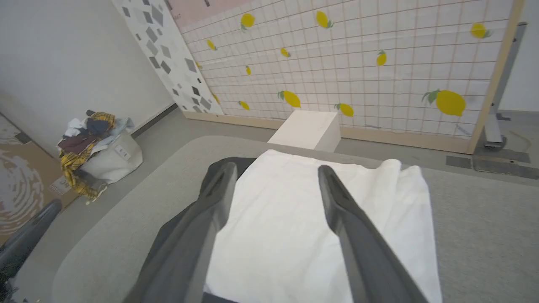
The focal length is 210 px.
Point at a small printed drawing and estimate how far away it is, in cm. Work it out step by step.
Position in the image: (449, 100)
Edges: (427, 91), (463, 110)
Span in the image = √((463 - 427)² + (110 - 91)²) = 41 px
Actual span ≈ 12.4 cm
Distance = focal length × actual span / span in the image = 210 × 12.4 / 41 = 63.5 cm
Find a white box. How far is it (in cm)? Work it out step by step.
Position in the image: (309, 131)
Edges: (281, 125), (339, 133)
Span in the image = √((339 - 281)² + (133 - 125)²) = 59 px
Actual span ≈ 26.5 cm
Distance = focal length × actual span / span in the image = 210 × 26.5 / 59 = 94.3 cm
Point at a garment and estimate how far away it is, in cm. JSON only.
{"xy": [72, 160], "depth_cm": 123.3}
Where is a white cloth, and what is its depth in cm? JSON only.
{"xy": [278, 262], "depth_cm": 27.1}
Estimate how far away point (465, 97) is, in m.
0.606
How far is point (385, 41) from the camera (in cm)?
63.6
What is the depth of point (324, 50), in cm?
76.4
